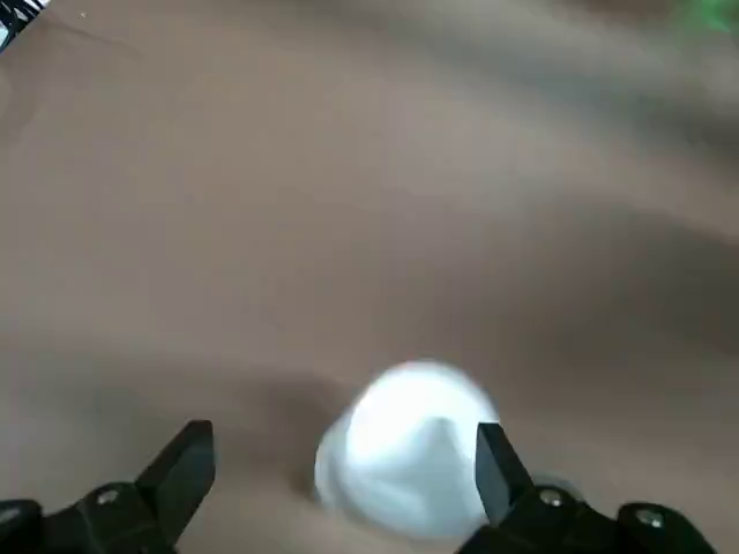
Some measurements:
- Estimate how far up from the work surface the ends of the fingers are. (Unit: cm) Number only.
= 18.3
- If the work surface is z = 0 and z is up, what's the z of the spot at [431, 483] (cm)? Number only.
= 18.4
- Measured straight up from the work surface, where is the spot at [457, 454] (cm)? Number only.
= 18.4
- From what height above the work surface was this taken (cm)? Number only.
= 34.4
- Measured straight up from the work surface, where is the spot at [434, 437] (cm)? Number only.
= 18.4
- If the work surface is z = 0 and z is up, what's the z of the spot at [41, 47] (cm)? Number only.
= 0.0
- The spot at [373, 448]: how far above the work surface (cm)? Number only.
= 18.3
